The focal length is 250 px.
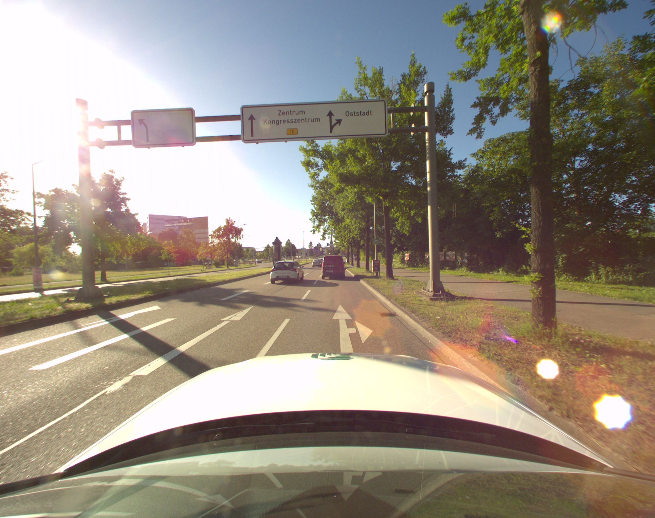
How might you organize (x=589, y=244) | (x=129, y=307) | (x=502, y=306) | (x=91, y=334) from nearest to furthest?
1. (x=91, y=334)
2. (x=502, y=306)
3. (x=129, y=307)
4. (x=589, y=244)

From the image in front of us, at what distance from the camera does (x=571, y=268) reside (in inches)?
499

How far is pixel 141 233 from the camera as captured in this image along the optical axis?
26.7 m

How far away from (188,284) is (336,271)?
30.6ft

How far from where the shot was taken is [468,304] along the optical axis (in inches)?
281

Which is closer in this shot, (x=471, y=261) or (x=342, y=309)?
(x=342, y=309)

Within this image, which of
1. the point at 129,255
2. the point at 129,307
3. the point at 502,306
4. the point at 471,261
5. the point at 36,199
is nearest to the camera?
the point at 502,306

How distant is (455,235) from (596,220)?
801 cm

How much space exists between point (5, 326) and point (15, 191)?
1722cm

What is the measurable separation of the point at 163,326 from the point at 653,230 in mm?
16514

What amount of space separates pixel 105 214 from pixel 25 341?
2448cm

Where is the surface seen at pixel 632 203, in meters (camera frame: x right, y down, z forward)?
(13.71, -2.48, 11.25)

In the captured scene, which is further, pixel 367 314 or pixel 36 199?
pixel 36 199

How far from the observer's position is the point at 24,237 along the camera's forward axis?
18579mm

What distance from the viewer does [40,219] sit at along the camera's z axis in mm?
17376

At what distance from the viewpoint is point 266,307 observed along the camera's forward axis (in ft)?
26.6

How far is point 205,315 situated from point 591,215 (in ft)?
50.0

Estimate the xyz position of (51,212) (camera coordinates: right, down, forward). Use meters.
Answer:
(-22.58, -3.81, 20.75)

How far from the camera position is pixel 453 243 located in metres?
19.1

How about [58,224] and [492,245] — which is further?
[58,224]

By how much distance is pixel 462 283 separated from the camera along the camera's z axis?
11.7m

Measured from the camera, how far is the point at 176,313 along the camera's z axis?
7.44 meters

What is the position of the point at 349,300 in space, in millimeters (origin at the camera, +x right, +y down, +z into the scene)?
(784, 1466, 9091)
